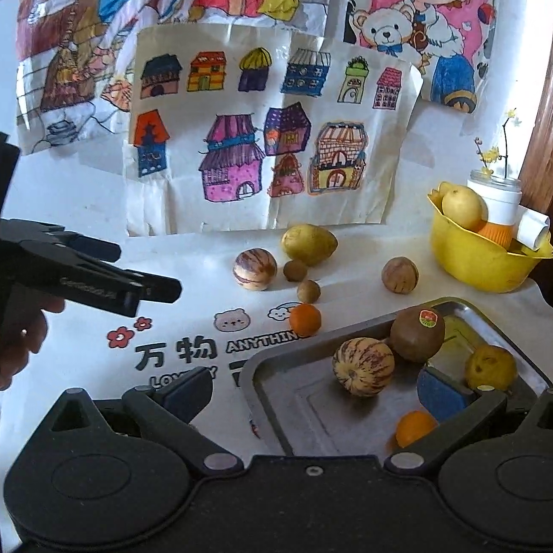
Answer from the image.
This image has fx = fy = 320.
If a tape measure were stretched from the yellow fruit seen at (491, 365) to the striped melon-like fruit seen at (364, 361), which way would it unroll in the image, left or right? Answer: left
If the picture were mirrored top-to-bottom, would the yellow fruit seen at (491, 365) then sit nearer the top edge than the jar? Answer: yes
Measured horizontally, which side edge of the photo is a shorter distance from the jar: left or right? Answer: right
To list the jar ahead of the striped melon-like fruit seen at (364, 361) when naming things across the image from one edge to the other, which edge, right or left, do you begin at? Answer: right
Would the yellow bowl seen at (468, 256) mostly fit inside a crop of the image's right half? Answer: yes
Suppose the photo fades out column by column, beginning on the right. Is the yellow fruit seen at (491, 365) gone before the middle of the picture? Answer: yes
